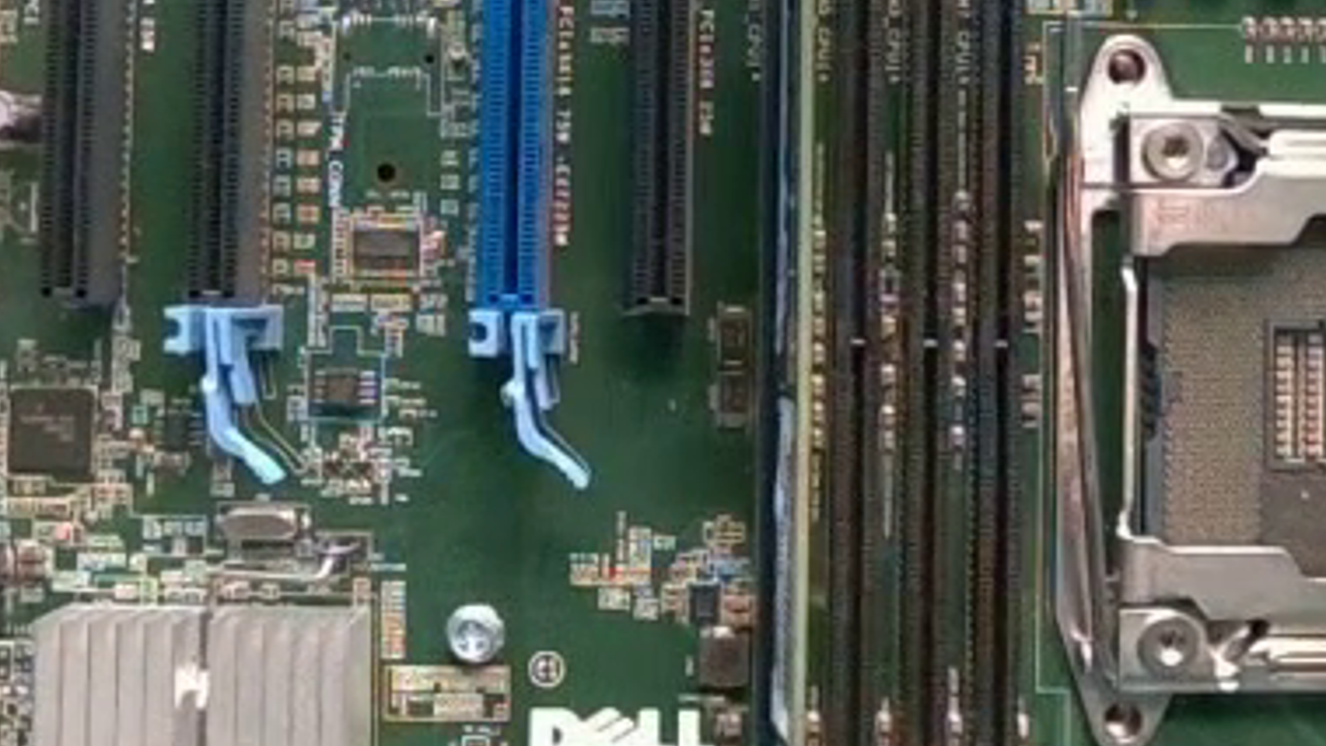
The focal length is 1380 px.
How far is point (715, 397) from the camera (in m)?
0.201
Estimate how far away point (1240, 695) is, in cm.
20.1
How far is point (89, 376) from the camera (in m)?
0.200
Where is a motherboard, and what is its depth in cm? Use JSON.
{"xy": [690, 127], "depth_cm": 20.2}
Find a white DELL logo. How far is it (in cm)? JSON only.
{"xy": [607, 733], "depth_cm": 19.9}
